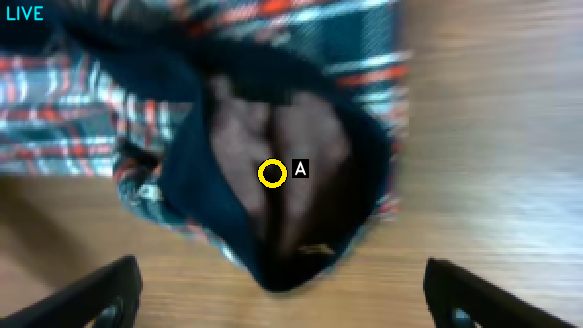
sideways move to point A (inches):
0.4 left
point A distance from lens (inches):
6.9
